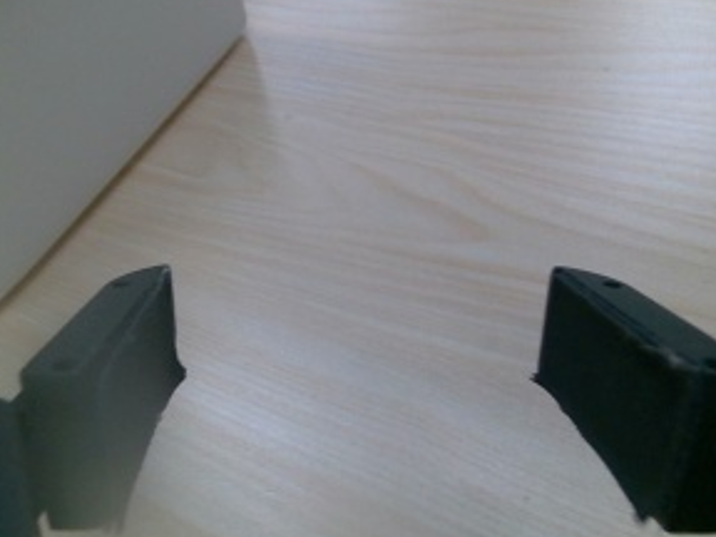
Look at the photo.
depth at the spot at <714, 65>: 24.6cm.
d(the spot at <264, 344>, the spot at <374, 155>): 9.7cm.
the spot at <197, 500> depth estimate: 15.5cm.
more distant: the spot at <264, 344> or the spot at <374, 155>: The spot at <374, 155>.
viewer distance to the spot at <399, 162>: 22.9cm.
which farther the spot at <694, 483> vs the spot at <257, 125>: The spot at <257, 125>.
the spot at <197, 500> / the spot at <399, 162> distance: 14.9cm.
